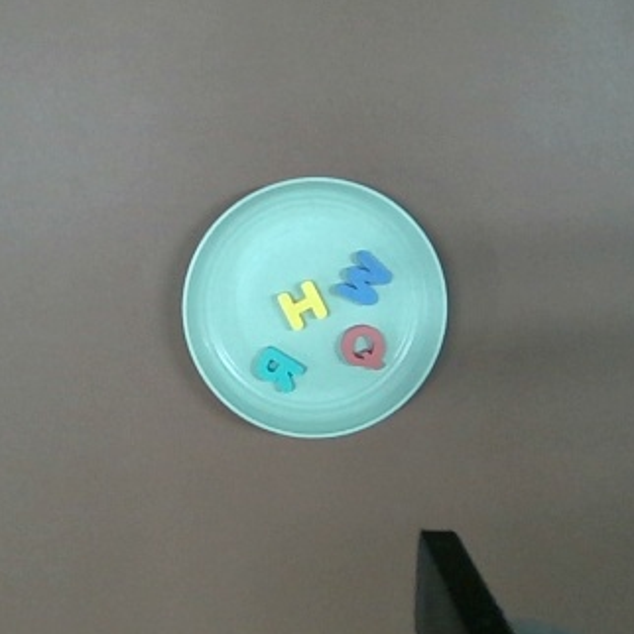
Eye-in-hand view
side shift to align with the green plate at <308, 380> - right: 6 centimetres
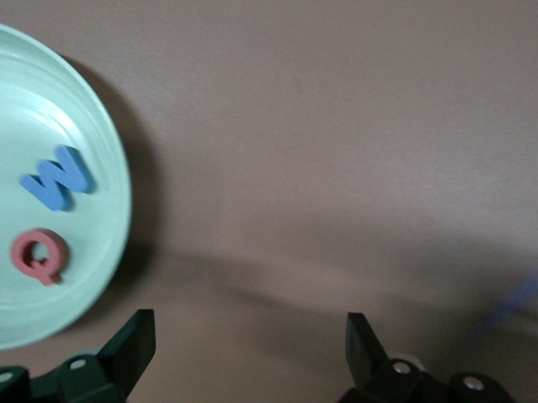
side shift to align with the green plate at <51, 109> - left: 13 centimetres
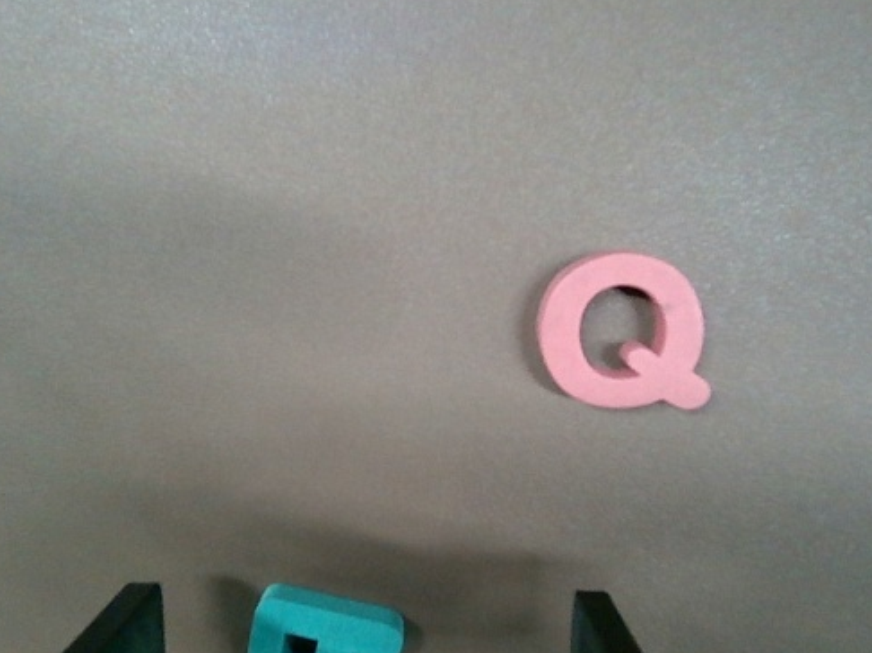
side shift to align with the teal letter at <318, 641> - left: 1 centimetre
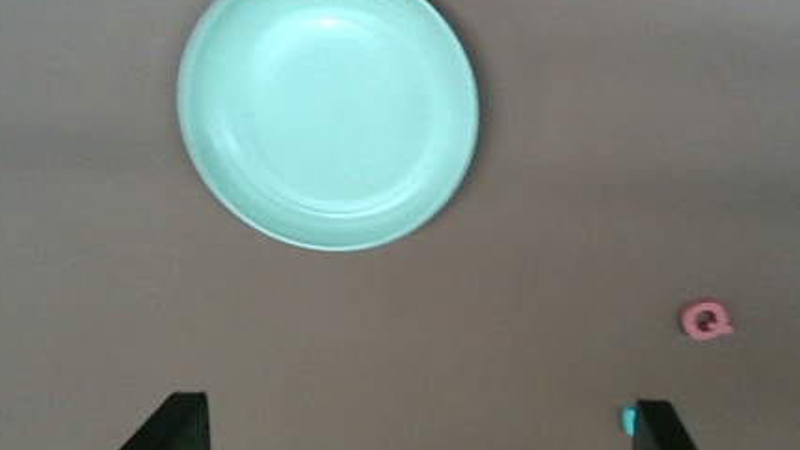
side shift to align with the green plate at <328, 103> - left: 9 centimetres
